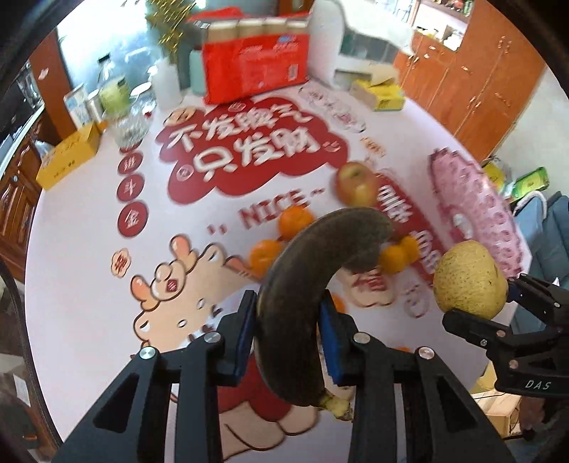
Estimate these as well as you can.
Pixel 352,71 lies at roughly 42.7 cm from the camera.
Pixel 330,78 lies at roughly 45.3 cm from the camera.
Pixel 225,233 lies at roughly 26.3 cm from the camera.
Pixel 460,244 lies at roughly 12.3 cm from the camera.
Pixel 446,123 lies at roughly 128.4 cm from the camera.
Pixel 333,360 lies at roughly 7.4 cm from the camera.
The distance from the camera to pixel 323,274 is 10.8 cm.
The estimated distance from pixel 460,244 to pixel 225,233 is 24.6 cm.
